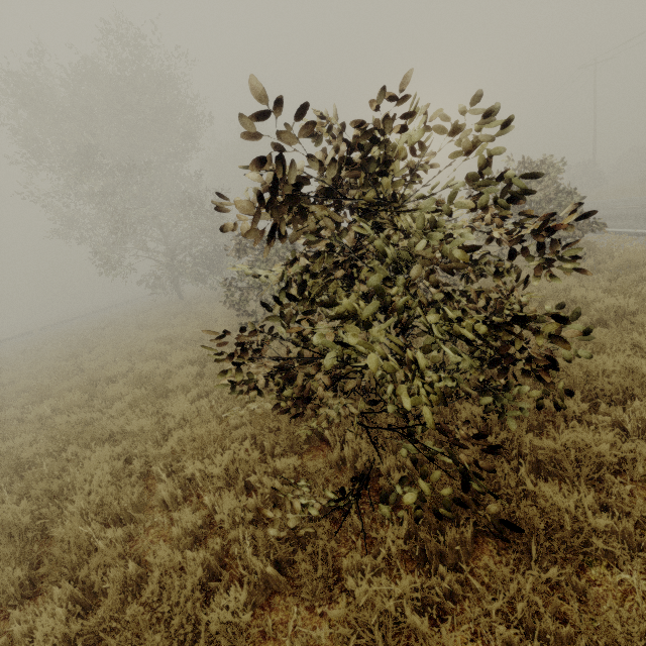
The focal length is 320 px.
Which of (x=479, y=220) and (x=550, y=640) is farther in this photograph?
(x=479, y=220)

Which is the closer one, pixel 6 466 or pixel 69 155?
pixel 6 466

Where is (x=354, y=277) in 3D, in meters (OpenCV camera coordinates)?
(0.32, -0.46, 3.23)

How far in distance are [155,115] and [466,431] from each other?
2583 centimetres

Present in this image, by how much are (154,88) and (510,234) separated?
2765cm

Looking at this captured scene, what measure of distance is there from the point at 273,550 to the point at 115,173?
70.2ft

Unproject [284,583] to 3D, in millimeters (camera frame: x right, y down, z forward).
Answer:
(-349, 2346, 2904)

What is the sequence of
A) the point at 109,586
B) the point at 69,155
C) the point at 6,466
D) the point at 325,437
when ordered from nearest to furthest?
the point at 109,586
the point at 325,437
the point at 6,466
the point at 69,155

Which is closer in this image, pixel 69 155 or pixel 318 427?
pixel 318 427

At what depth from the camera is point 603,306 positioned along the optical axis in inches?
237

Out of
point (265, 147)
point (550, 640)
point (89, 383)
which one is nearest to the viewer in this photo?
point (550, 640)

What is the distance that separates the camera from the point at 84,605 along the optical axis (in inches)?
126

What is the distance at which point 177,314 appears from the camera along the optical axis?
62.9 ft

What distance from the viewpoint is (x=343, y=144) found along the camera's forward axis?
260 centimetres

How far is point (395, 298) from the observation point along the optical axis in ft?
7.68

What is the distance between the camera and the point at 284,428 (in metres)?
4.61

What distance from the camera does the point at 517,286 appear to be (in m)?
3.34

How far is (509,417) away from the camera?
10.7ft

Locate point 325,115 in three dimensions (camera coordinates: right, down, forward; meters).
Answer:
(0.02, -1.89, 2.94)

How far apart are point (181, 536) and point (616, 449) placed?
4.58m

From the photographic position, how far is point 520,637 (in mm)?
2102

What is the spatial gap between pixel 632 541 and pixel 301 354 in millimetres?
3196
